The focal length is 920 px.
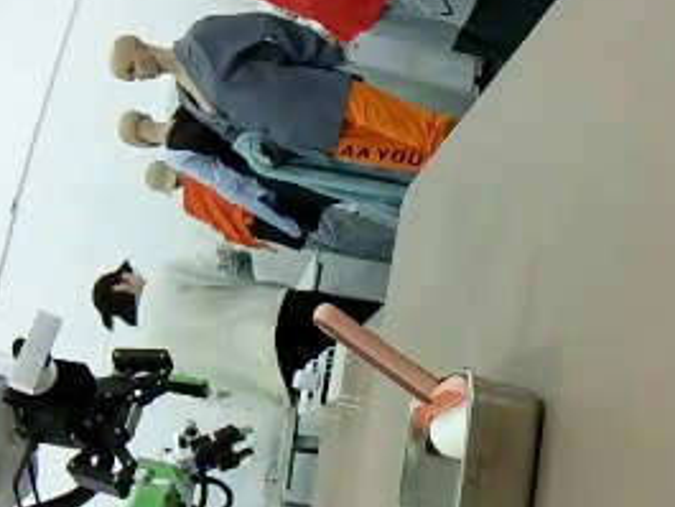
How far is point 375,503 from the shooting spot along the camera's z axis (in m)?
1.119

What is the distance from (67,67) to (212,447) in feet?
9.272

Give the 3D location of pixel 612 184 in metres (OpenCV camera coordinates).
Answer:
(0.178, -0.045, 0.580)

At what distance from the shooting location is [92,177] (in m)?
4.580

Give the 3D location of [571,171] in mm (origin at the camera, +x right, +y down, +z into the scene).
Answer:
(172, -61, 665)

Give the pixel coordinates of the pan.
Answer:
[467, 459]

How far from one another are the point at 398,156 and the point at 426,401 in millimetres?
2983

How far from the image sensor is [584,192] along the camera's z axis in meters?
0.626

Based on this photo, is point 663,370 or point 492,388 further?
point 492,388

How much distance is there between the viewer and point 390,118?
3593mm

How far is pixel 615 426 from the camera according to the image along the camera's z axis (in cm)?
50.3

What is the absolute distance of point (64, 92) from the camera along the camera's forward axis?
459.5cm

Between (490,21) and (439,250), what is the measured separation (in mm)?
1827

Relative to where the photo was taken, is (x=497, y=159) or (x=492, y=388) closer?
(x=492, y=388)

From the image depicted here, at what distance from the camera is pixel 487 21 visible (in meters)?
2.706

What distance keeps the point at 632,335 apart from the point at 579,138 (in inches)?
8.07

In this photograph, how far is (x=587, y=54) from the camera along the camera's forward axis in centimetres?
67.6
